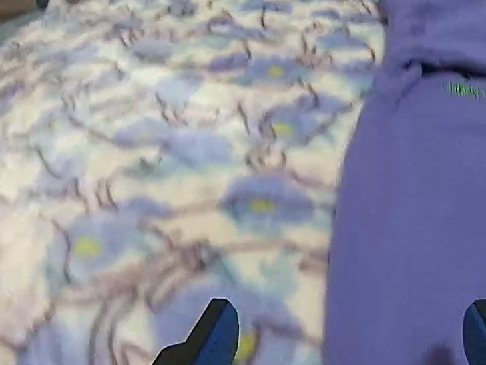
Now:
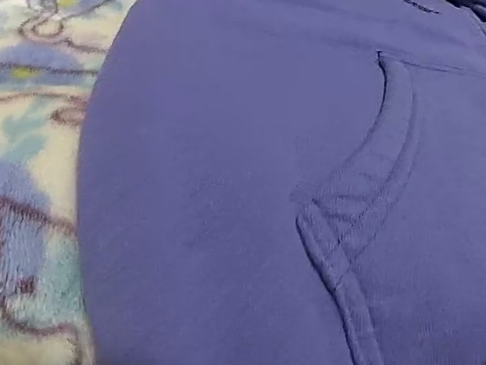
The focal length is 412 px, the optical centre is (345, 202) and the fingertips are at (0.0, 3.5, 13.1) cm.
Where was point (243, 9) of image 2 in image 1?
[441, 148]
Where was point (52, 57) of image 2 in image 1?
[282, 190]
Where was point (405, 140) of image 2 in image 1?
out of view
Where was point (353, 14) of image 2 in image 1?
out of view
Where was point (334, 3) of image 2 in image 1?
out of view
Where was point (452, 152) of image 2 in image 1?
out of view
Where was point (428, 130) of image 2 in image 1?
out of view
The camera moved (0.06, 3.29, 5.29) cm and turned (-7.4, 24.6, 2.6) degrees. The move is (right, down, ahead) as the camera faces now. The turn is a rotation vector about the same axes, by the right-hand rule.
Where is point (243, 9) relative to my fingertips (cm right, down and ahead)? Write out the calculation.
Same point in image 1: (441, 148)
Lens distortion: too large to triangulate
Depth ≈ 19.3 cm
Right of the camera ≈ -5.3 cm
Down from the camera ≈ -10.1 cm
From the fingertips = (right, down, depth) − fingertips = (-5.3, -10.1, 19.3) − (0.0, 3.5, 13.1) = (-5.3, -13.6, 6.2) cm
Between the fingers? no
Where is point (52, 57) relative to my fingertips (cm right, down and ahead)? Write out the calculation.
Same point in image 1: (282, 190)
Lens distortion: too large to triangulate
Depth ≈ 13.5 cm
Right of the camera ≈ -12.5 cm
Down from the camera ≈ -6.2 cm
From the fingertips = (right, down, depth) − fingertips = (-12.5, -6.2, 13.5) − (0.0, 3.5, 13.1) = (-12.5, -9.7, 0.4) cm
Between the fingers? no
